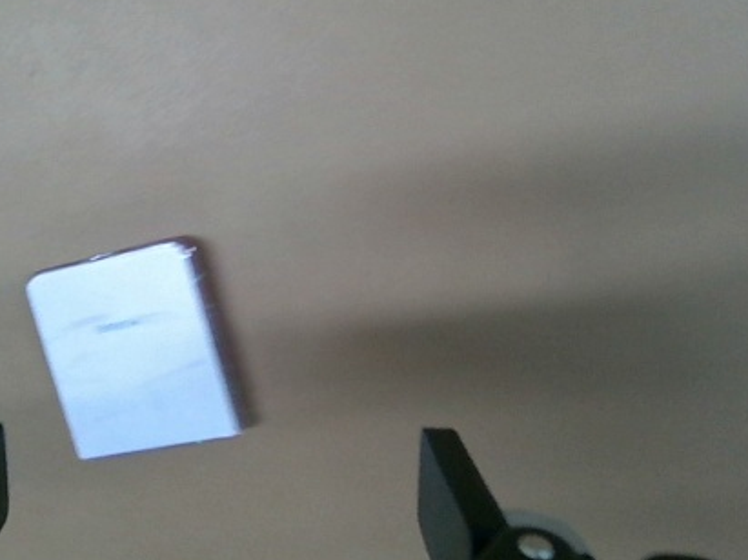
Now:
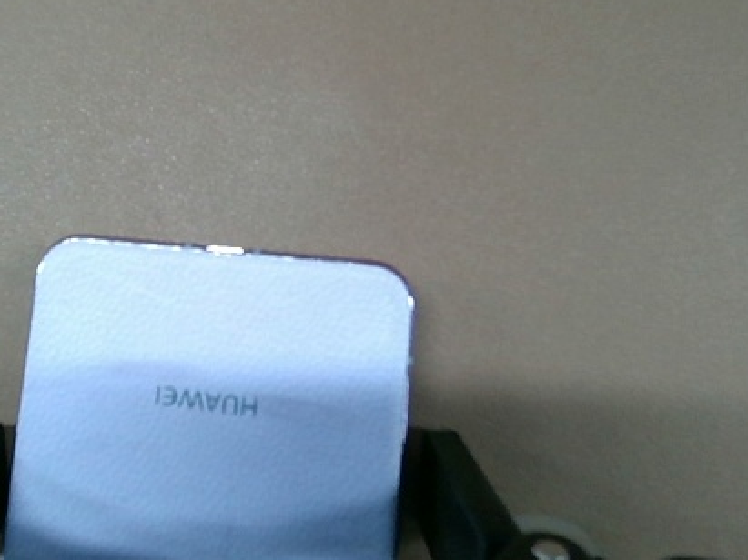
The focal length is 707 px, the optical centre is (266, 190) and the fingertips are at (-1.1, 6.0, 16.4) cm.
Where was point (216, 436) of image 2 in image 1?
[128, 339]
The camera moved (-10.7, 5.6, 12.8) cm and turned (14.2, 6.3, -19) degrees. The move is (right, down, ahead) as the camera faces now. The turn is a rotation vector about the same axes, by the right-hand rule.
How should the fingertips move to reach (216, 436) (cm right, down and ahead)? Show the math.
Match in image 1: (128, 339)
Lens distortion: small
Corrected for the turn = (128, 339) rotated by (-14.2, -6.3, 19) degrees = (-46, 466)
Disparity in x = -46 − 216 = -262 px
Pixels from centre = -46 − 266 = -312 px
Depth = (focal length × move right − pixels from centre × move ahead) ÷ disparity = (707 × (-10.7) − (-312) × 12.8) ÷ (-262) = (-7564.9 − (-3993.6)) ÷ (-262) = -3571.3 ÷ (-262) = 13.6 cm
Right of the camera = (x − centre x) × depth ÷ focal length = (216 − 266) × 13.6 ÷ 707 = -1.0 cm
Down from the camera = (y − centre y) × depth ÷ focal length = (436 − 190) × 13.6 ÷ 707 = 4.7 cm
Offset = (right, down, depth) − fingertips = (-1.0, 4.7, 13.6) − (-1.1, 6.0, 16.4) = (0.1, -1.3, -2.8) cm
If I closed now, would that point be between the fingertips? maybe
